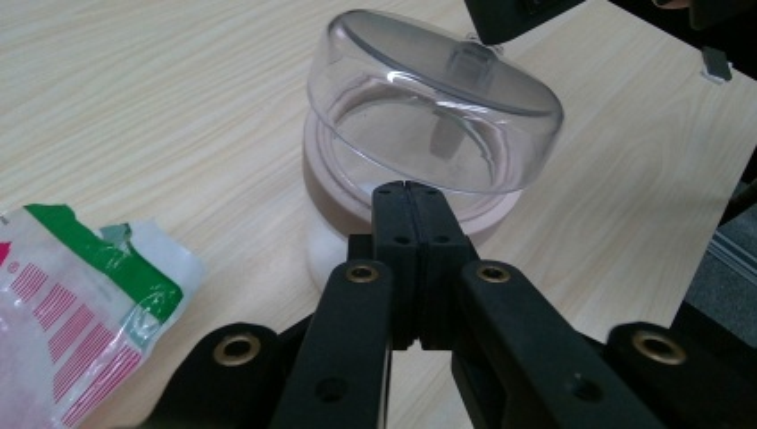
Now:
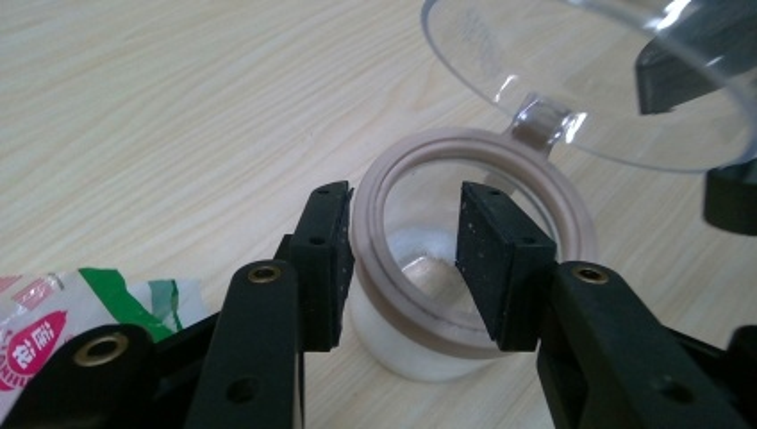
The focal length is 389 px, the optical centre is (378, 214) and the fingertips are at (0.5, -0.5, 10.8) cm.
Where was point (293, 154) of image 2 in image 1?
[251, 122]
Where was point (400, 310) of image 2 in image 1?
[353, 211]
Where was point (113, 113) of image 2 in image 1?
[63, 81]
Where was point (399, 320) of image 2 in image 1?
[350, 222]
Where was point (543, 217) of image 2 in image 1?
[483, 151]
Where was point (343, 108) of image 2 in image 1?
[300, 82]
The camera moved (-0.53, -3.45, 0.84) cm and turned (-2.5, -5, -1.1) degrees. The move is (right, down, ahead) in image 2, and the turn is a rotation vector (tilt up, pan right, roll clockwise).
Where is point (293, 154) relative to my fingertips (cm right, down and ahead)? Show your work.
Same point in image 1: (251, 122)
Lens distortion: small
Corrected for the turn = (251, 122) rotated by (2.5, 5, 1.1) degrees = (288, 104)
Shift in y = 104 − 154 = -50 px
Pixels from centre = 104 − 214 = -110 px
Depth = (focal length × move down − pixels from centre × move ahead) ÷ shift = (389 × (-3.45) − (-110) × 0.84) ÷ (-50) = (-1342.05 − (-92.4)) ÷ (-50) = -1249.65 ÷ (-50) = 25.0 cm
Right of the camera = (x − centre x) × depth ÷ focal length = (293 − 378) × 25.0 ÷ 389 = -5.5 cm
Down from the camera = (y − centre y) × depth ÷ focal length = (154 − 214) × 25.0 ÷ 389 = -3.9 cm
From the fingertips = (right, down, depth) − fingertips = (-5.5, -3.9, 25.0) − (0.5, -0.5, 10.8) = (-6.0, -3.4, 14.2) cm
Between the fingers? no
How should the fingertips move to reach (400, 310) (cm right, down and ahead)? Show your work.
Same point in image 1: (353, 211)
Lens distortion: small
Corrected for the turn = (353, 211) rotated by (2.5, 5, 1.1) degrees = (387, 194)
Shift in y = 194 − 310 = -116 px
Pixels from centre = 194 − 214 = -20 px
Depth = (focal length × move down − pixels from centre × move ahead) ÷ shift = (389 × (-3.45) − (-20) × 0.84) ÷ (-116) = (-1342.05 − (-16.8)) ÷ (-116) = -1325.25 ÷ (-116) = 11.4 cm
Right of the camera = (x − centre x) × depth ÷ focal length = (400 − 378) × 11.4 ÷ 389 = 0.6 cm
Down from the camera = (y − centre y) × depth ÷ focal length = (310 − 214) × 11.4 ÷ 389 = 2.8 cm
From the fingertips = (right, down, depth) − fingertips = (0.6, 2.8, 11.4) − (0.5, -0.5, 10.8) = (0.1, 3.3, 0.6) cm
Between the fingers? no
